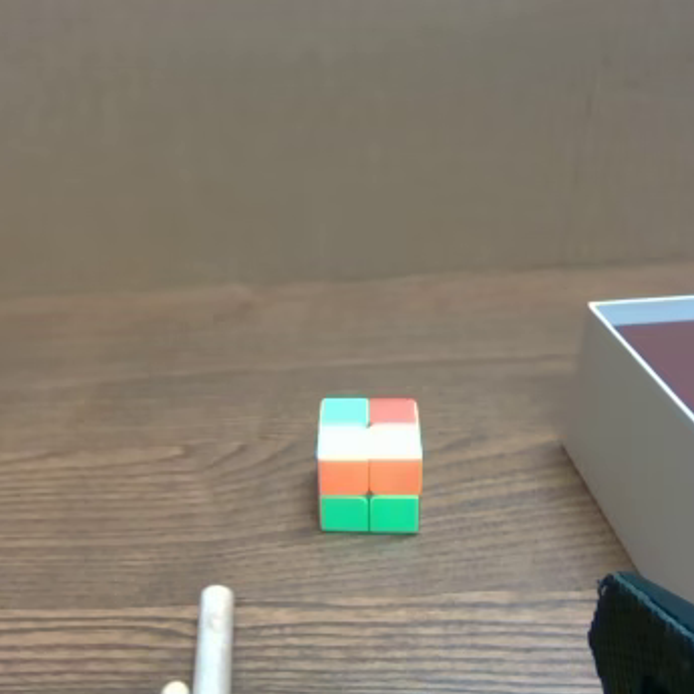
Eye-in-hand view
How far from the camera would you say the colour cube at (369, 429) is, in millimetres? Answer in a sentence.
Along the camera's viewing axis, the colour cube at (369, 429) is 320 mm out.

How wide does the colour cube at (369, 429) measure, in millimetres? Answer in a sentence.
A grasp on the colour cube at (369, 429) requires a jaw opening of about 48 mm.

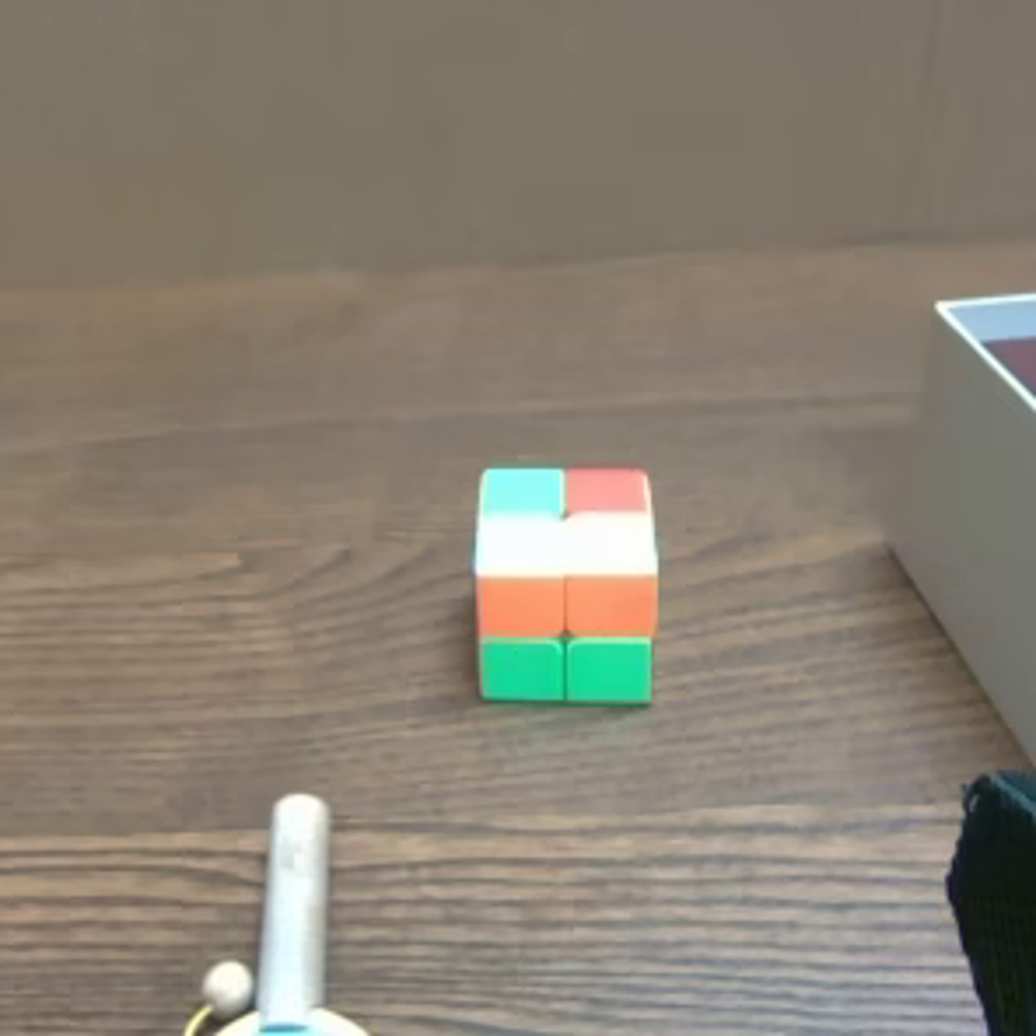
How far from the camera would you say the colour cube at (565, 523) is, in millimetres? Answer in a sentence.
Along the camera's viewing axis, the colour cube at (565, 523) is 320 mm out.

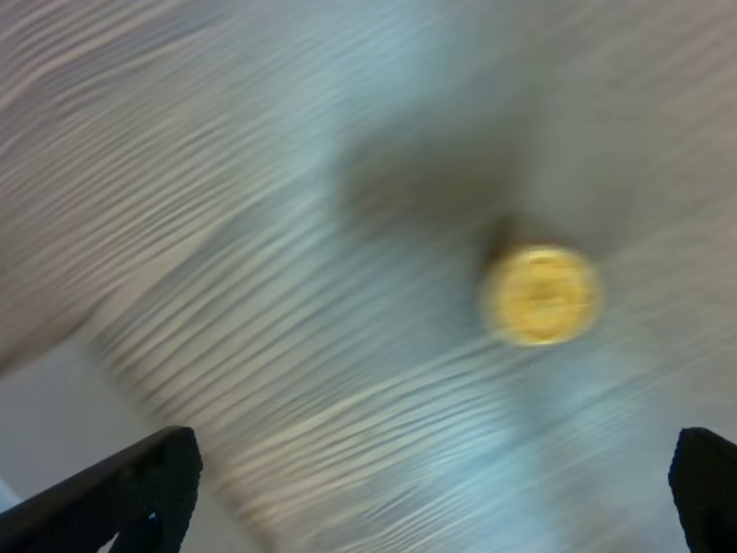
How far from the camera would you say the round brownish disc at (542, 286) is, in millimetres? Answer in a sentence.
Along the camera's viewing axis, the round brownish disc at (542, 286) is 245 mm out.

